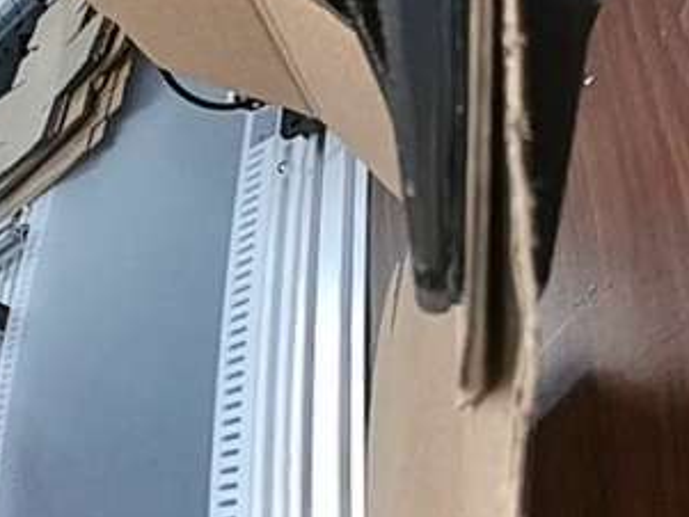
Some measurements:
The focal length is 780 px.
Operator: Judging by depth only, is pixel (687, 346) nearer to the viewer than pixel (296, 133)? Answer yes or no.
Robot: yes
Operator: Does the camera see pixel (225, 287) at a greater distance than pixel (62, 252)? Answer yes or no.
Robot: no
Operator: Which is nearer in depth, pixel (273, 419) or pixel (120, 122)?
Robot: pixel (273, 419)
